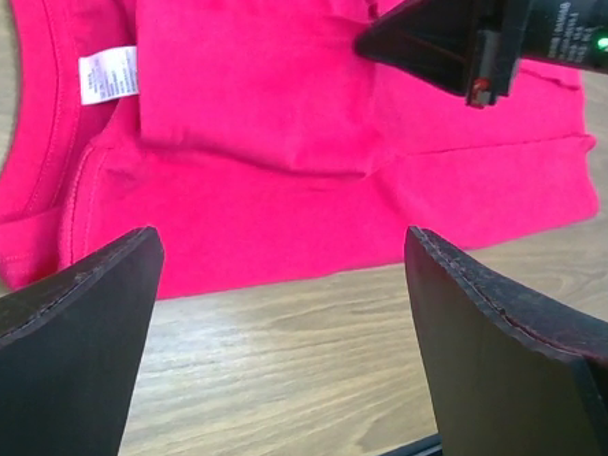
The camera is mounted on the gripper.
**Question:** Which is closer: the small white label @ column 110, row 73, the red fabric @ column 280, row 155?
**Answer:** The small white label

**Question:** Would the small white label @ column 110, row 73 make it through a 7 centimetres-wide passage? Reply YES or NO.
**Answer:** YES

